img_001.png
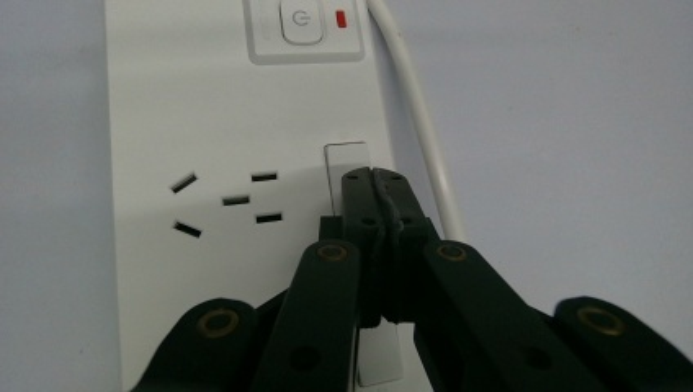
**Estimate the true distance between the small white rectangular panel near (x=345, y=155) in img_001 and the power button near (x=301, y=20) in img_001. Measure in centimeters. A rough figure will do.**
Around 5 centimeters.

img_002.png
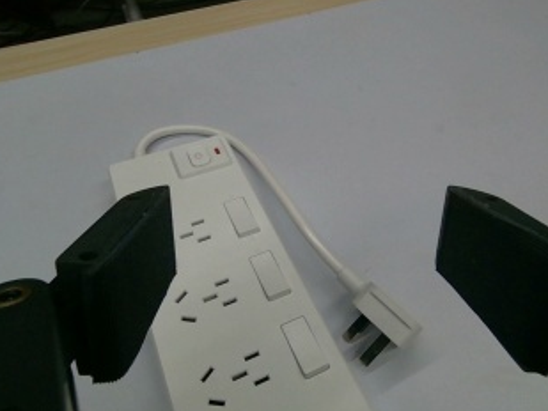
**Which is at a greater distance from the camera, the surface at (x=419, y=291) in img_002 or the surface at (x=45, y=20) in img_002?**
That would be the surface at (x=45, y=20) in img_002.

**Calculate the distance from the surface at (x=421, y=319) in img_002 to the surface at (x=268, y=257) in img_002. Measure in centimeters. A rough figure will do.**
Roughly 10 centimeters in a straight line.

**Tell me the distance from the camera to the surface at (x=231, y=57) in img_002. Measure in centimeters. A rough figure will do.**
Maybe 39 centimeters.

